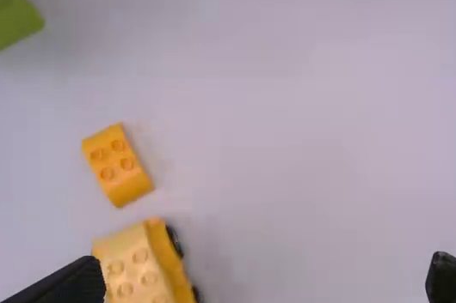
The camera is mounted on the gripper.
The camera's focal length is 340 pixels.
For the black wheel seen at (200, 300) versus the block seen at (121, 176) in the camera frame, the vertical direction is down.
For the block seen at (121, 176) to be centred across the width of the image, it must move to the right.
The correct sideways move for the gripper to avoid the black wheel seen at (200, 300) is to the right.
